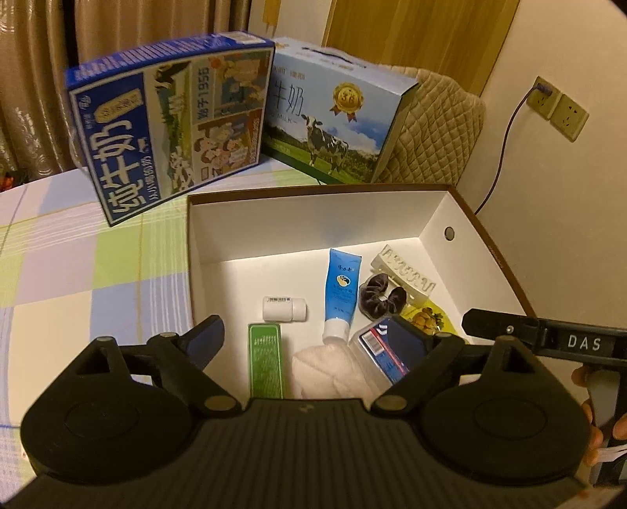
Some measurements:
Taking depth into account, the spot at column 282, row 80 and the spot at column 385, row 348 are 406 mm apart.
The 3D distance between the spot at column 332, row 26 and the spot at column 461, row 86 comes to 402 mm.
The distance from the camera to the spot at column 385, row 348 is 296 mm.
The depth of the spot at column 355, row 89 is 361 mm.
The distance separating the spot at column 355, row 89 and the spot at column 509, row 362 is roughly 389 mm.
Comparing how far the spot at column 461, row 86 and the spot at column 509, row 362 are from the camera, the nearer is the spot at column 509, row 362.
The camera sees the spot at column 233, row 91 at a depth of 351 mm.
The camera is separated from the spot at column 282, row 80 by 404 mm.
